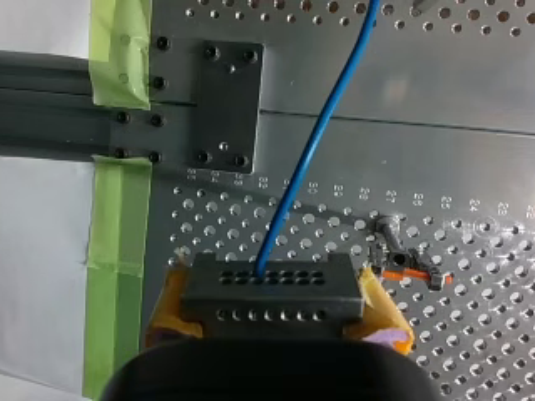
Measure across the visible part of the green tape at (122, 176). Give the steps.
Actual size ≈ 5.0 cm
Edge pixels: (88, 277), (143, 280)
Apparent size = sqrt((143 - 88)^2 + (280 - 277)^2) = 55 px
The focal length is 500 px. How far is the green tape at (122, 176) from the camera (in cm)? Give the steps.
Distance = focal length * actual size / apparent size = 500 * 5.0 / 55 = 45.5 cm
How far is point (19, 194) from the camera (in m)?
0.441
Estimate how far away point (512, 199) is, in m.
0.370
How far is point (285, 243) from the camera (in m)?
0.404
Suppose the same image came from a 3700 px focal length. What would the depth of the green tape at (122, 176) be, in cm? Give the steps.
Distance = focal length * actual size / apparent size = 3700 * 5.0 / 55 = 336.4 cm
